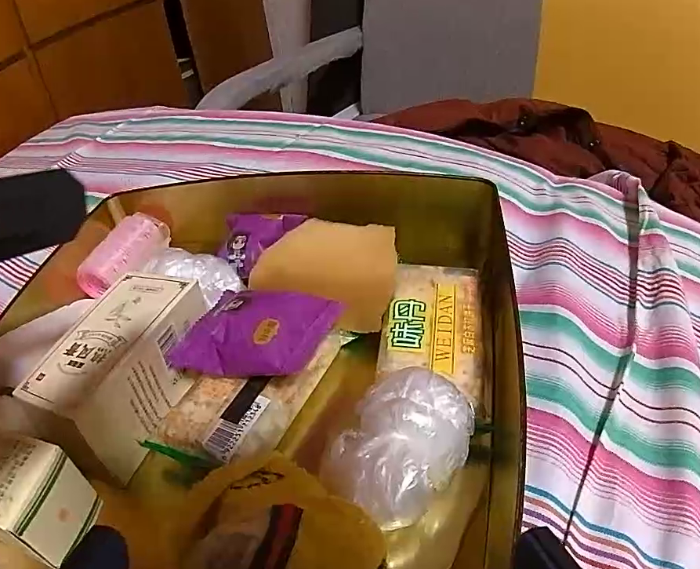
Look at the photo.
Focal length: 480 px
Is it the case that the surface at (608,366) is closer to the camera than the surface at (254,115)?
yes
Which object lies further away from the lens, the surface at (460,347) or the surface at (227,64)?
the surface at (227,64)
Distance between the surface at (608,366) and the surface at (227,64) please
52.9 inches
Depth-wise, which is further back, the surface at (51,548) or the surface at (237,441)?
the surface at (237,441)
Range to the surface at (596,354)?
9.3 inches
